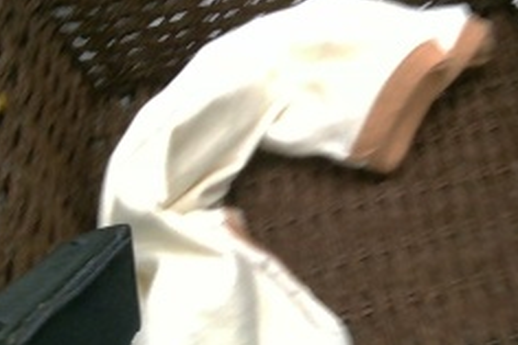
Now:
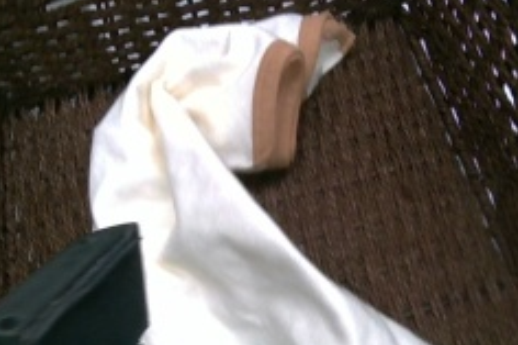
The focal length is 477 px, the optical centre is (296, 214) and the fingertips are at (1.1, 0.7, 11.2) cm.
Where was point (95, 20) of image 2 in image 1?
out of view
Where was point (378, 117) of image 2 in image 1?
[503, 110]
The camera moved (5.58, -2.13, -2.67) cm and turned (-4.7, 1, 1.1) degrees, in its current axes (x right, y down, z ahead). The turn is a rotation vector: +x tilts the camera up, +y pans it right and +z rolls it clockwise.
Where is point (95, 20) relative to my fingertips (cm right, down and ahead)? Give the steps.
In image 1: out of view, so can't triangulate
Depth by eye ~ 25.0 cm
Right of the camera = (x - centre x) * depth / focal length = (95 - 296) * 25.0 / 477 = -10.5 cm
Down from the camera = (y - centre y) * depth / focal length = (20 - 214) * 25.0 / 477 = -10.2 cm
From the fingertips = (right, down, depth) - fingertips = (-10.5, -10.2, 25.0) - (1.1, 0.7, 11.2) = (-11.6, -10.9, 13.8) cm
Would closing now pinch that exact spot? no
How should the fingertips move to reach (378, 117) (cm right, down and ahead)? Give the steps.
In image 1: (503, 110)
Lens distortion: small
Corrected for the turn = (503, 110) rotated by (4.7, -1, -1.1) degrees = (495, 65)
Disparity in x = 495 - 378 = 117 px
Pixels from centre = 495 - 296 = 199 px
Depth = (focal length * move right - pixels from centre * move ahead) / disparity = (477 * 5.58 - 199 * (-2.67)) / 117 = (2661.66 - (-531.33)) / 117 = 3192.99 / 117 = 27.3 cm
Right of the camera = (x - centre x) * depth / focal length = (378 - 296) * 27.3 / 477 = 4.7 cm
Down from the camera = (y - centre y) * depth / focal length = (117 - 214) * 27.3 / 477 = -5.6 cm
From the fingertips = (right, down, depth) - fingertips = (4.7, -5.6, 27.3) - (1.1, 0.7, 11.2) = (3.6, -6.3, 16.1) cm
Would closing now pinch that exact spot? no
